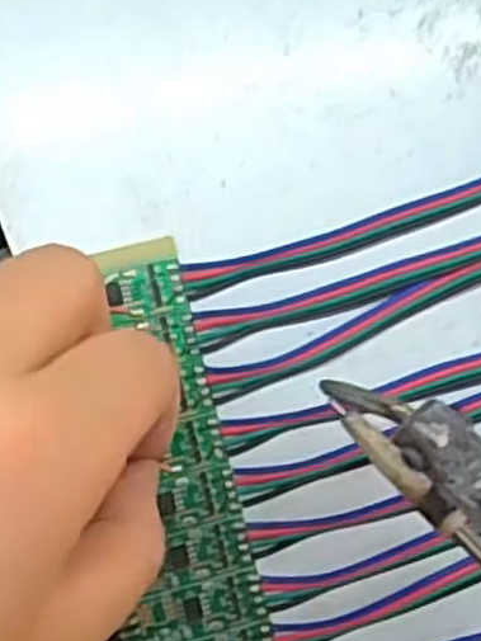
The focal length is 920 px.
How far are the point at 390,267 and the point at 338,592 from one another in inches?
2.98

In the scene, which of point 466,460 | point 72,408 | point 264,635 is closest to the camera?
point 72,408

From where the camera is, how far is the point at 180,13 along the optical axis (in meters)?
0.211

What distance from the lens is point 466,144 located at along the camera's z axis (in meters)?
0.218

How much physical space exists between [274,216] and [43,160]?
0.054m

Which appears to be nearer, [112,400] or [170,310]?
[112,400]

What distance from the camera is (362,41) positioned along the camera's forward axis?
21.7cm

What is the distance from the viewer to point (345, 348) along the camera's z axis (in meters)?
0.214

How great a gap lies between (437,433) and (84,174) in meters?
0.098

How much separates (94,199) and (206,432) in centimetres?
5.8

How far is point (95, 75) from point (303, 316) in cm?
7.2

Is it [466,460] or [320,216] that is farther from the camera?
[320,216]

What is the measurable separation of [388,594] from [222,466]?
48mm

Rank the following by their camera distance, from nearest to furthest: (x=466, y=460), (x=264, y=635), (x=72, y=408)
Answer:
(x=72, y=408), (x=466, y=460), (x=264, y=635)

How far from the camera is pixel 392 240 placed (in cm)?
21.6

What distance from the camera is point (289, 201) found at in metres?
0.214

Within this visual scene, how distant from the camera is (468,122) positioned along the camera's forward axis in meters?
0.218

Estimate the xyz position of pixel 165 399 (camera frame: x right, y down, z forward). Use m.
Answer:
(-0.014, 0.015, 0.170)

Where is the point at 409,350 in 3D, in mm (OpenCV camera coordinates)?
(39, 7, 215)

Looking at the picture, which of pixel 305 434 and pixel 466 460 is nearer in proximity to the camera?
pixel 466 460

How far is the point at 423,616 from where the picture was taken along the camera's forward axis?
21.2cm

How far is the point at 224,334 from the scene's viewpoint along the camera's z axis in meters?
0.210

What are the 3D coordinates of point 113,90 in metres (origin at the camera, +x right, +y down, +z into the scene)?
(-0.029, -0.052, 0.209)
